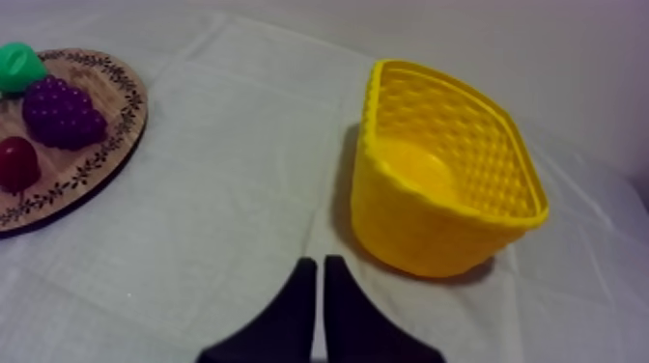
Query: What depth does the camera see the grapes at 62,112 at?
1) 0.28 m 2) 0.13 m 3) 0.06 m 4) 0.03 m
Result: 1) 0.28 m
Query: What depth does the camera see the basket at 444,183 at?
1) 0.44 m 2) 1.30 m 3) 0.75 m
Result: 1) 0.44 m
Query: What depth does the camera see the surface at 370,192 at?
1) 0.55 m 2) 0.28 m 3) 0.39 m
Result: 2) 0.28 m
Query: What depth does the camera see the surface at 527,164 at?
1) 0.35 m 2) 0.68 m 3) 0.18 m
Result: 1) 0.35 m
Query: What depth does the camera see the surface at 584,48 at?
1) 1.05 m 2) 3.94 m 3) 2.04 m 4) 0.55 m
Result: 4) 0.55 m
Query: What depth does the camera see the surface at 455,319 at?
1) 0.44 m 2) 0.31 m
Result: 2) 0.31 m
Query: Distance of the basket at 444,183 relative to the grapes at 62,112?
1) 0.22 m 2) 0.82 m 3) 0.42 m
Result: 3) 0.42 m
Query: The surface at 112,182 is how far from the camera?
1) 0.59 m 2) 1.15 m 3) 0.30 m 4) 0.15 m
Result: 3) 0.30 m
